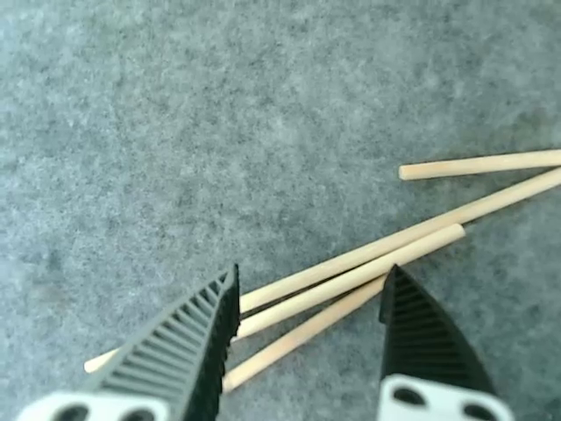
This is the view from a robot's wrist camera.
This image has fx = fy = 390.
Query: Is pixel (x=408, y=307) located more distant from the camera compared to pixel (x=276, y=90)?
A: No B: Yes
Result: A: No
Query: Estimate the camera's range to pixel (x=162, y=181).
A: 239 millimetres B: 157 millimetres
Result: B: 157 millimetres
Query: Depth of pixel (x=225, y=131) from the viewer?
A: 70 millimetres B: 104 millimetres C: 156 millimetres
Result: C: 156 millimetres
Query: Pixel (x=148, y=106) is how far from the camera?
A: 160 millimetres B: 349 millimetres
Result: A: 160 millimetres
